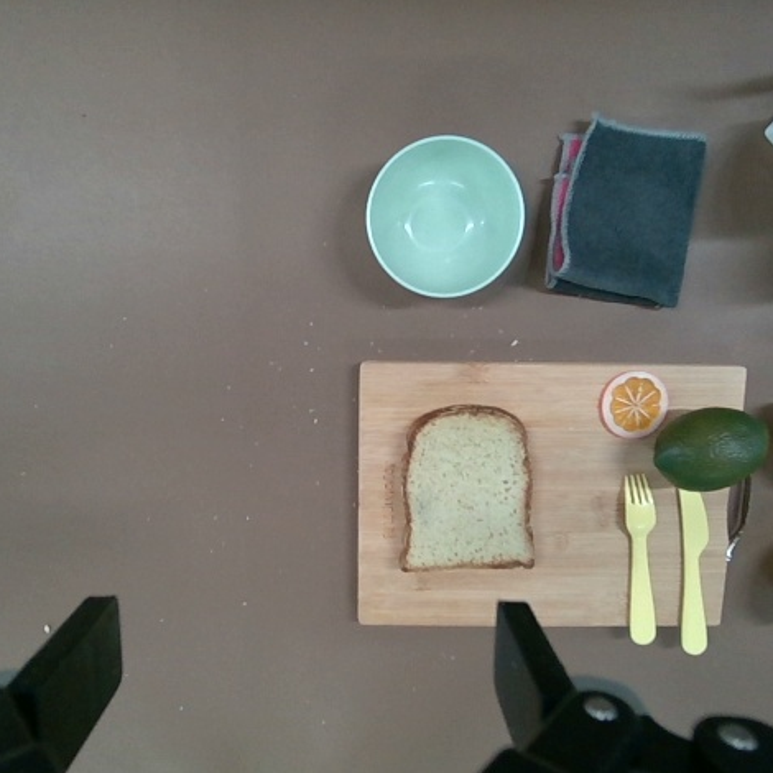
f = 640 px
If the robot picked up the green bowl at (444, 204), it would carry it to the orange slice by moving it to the right in the frame.
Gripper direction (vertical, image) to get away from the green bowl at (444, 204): down.
